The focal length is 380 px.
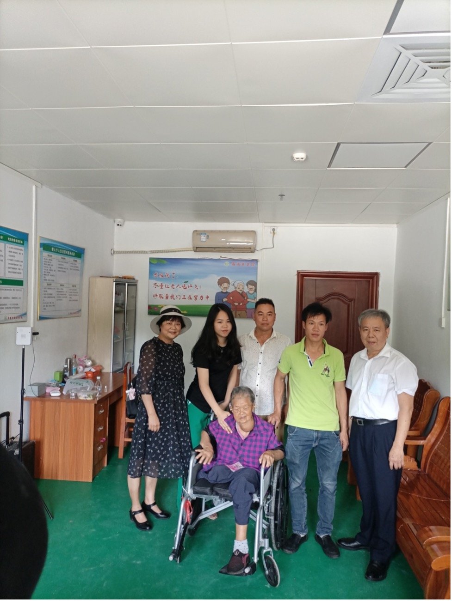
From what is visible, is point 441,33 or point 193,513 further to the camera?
point 193,513

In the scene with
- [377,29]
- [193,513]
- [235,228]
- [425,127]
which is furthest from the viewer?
[235,228]

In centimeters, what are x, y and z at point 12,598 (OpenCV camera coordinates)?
(-28, 39, 51)

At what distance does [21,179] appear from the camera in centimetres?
307

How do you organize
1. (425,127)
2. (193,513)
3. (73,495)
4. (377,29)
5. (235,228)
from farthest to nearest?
1. (235,228)
2. (73,495)
3. (193,513)
4. (425,127)
5. (377,29)

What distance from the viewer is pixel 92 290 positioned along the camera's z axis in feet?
14.0

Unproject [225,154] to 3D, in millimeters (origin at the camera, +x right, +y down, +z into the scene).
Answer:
(-3, -953, 2500)

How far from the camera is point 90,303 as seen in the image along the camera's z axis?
4.25m

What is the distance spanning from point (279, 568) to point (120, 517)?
1149 millimetres

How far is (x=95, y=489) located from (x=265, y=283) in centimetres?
288

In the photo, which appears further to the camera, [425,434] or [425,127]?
[425,434]

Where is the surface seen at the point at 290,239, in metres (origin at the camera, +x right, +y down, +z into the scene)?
(0.79, -0.75, 4.74)

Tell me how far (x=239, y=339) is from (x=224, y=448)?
841 mm

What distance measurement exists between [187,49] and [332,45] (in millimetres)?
533

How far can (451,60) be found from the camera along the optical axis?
1.12 metres

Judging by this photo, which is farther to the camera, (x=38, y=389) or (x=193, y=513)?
(x=38, y=389)

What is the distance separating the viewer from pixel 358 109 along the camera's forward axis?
6.08 ft

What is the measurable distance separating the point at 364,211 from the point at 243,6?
121 inches

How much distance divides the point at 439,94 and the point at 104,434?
341cm

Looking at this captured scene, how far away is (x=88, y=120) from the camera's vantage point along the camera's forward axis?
6.85 feet

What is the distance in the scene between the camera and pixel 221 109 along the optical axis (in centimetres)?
191

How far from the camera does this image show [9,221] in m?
2.93

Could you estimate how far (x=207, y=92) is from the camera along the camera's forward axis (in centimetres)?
174
